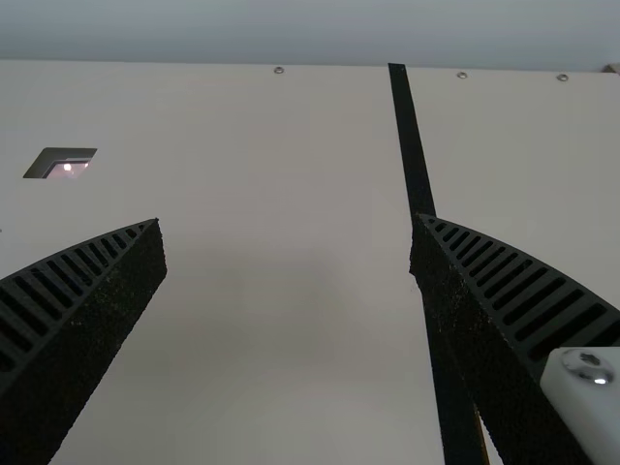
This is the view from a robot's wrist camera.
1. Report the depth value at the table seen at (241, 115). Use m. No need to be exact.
0.46 m.
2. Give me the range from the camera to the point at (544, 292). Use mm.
81 mm.
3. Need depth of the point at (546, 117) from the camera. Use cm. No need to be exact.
46 cm.
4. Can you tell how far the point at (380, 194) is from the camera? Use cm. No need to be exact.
38 cm.
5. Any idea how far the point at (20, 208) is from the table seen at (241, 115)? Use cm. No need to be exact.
25 cm.
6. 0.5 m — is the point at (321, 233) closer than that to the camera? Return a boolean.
True
